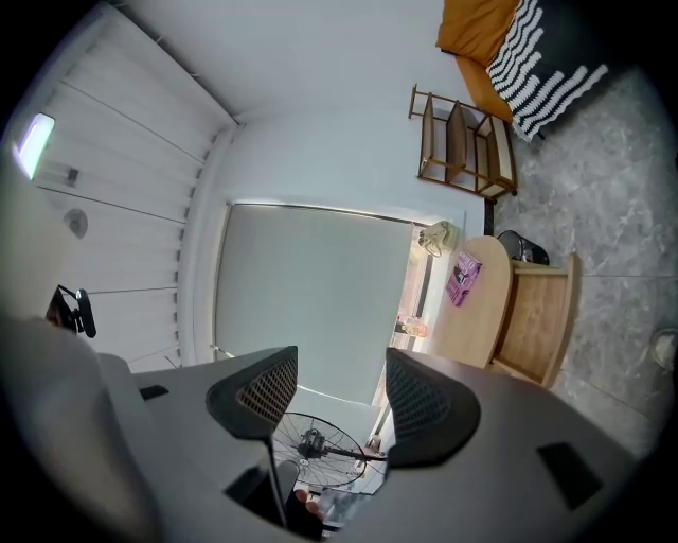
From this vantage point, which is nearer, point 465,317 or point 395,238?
point 465,317

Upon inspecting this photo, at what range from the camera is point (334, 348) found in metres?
1.35

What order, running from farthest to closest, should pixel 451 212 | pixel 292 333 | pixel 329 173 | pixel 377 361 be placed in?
pixel 292 333
pixel 377 361
pixel 329 173
pixel 451 212

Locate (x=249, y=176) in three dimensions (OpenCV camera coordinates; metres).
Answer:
(-0.905, -0.928, 1.319)

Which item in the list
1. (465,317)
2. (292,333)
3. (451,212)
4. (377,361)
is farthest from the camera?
(292,333)

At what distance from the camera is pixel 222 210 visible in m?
1.52

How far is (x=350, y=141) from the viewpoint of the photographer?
3.792 feet

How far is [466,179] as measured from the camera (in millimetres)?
990

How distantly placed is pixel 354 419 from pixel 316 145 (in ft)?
8.79

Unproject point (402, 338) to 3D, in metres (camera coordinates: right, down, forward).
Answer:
(0.573, 0.643, 1.391)

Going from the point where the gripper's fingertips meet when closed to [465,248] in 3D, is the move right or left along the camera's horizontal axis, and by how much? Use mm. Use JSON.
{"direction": "right", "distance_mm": 658}

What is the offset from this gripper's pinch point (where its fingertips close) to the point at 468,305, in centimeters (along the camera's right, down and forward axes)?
(59.1, 10.9, 50.5)

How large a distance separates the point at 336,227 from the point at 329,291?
55.5 centimetres

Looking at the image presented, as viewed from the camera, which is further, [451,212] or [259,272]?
[259,272]

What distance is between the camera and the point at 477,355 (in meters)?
0.47

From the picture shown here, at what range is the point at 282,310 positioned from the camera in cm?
143.1

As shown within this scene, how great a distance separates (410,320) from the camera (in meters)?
1.20

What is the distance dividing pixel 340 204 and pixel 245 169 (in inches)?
43.10

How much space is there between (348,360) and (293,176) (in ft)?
5.52

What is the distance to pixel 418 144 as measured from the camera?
1059mm

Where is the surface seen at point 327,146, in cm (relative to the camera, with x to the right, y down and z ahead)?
(-11.7, -107.8, 118.8)

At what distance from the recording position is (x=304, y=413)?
4.546ft

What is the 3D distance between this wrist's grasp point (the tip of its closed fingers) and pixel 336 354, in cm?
142.5

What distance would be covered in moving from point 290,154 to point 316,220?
674 mm

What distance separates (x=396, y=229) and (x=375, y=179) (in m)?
0.44

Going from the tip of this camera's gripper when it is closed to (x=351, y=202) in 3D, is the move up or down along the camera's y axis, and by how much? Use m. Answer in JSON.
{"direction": "up", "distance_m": 0.592}
